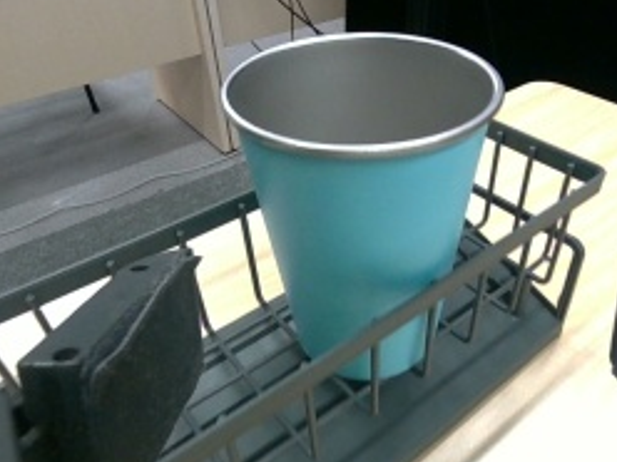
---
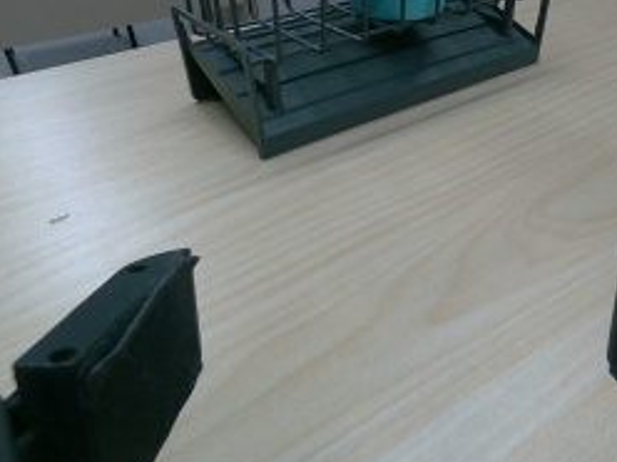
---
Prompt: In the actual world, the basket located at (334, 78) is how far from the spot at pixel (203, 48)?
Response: around 0.083 m

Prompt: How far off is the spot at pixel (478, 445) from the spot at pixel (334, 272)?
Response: around 0.097 m

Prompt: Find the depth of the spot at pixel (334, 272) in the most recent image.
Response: around 0.236 m

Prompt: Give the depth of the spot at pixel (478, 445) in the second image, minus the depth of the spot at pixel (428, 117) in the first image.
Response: -0.034 m

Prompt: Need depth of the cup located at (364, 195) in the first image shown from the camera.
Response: around 0.145 m

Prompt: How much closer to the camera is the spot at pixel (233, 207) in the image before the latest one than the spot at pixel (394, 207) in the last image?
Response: 0.051 m

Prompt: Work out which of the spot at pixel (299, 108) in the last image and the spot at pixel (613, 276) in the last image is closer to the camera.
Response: the spot at pixel (613, 276) in the last image

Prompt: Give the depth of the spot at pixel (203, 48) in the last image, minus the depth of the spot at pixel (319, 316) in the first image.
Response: 0.147 m

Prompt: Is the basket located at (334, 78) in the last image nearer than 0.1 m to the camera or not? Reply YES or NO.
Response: NO

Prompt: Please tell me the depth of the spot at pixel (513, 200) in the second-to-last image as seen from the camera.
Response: around 0.408 m

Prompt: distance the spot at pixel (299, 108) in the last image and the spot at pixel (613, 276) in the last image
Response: around 0.190 m

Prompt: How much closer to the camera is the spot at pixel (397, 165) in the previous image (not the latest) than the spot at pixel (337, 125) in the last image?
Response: 0.182 m

